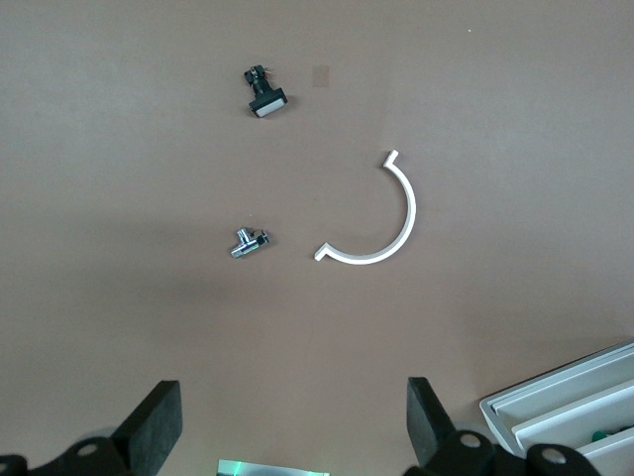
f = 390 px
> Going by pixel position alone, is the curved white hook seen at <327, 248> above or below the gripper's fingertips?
Above
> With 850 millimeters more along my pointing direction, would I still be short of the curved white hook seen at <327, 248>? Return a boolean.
False
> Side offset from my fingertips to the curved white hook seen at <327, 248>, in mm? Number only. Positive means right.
+20
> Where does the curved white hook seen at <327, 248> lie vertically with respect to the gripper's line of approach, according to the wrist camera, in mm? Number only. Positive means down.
-17
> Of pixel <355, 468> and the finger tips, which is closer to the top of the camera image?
The finger tips
